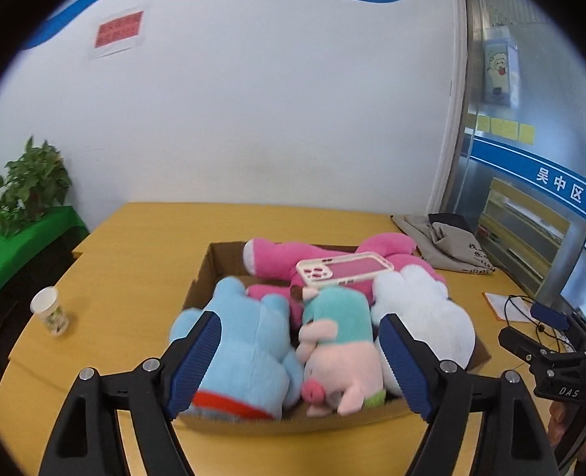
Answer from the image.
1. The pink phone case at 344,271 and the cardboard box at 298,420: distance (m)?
0.228 m.
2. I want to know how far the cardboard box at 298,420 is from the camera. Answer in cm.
19.5 cm.
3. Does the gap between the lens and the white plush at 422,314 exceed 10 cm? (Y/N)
Y.
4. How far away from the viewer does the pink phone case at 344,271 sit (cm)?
36.7 cm.
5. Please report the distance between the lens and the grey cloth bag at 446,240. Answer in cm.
65.6 cm.
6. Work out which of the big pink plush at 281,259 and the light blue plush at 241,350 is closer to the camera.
The light blue plush.
